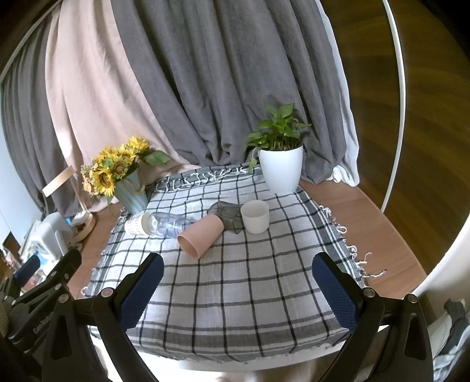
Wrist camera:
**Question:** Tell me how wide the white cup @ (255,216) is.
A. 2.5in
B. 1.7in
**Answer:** A. 2.5in

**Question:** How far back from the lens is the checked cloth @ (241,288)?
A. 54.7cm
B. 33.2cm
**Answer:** B. 33.2cm

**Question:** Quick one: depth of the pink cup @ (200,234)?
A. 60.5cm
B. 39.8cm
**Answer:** B. 39.8cm

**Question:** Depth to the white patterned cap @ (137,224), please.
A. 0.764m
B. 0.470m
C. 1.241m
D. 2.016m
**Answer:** B. 0.470m

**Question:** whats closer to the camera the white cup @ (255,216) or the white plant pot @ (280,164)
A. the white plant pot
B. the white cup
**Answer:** B. the white cup

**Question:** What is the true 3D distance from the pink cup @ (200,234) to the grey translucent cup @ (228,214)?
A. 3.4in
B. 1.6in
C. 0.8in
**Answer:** A. 3.4in

